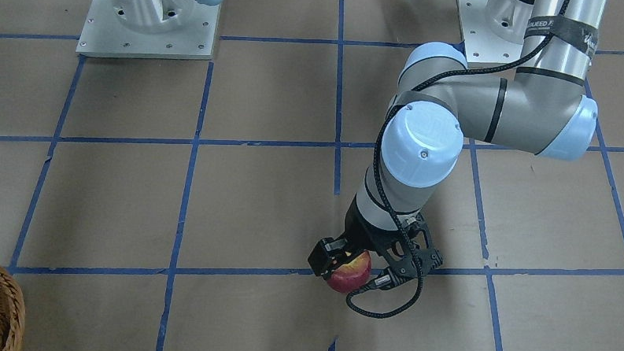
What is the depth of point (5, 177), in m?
0.907
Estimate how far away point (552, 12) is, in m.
0.582
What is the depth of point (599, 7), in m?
0.583
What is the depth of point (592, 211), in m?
0.932
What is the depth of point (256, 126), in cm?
98.3
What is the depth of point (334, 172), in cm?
94.1
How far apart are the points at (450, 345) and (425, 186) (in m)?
0.343
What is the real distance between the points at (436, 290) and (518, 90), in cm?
36.6
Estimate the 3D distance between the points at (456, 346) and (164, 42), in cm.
77.1
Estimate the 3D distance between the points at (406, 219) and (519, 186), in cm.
39.3
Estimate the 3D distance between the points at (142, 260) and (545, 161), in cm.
69.2
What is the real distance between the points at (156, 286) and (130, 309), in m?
0.049
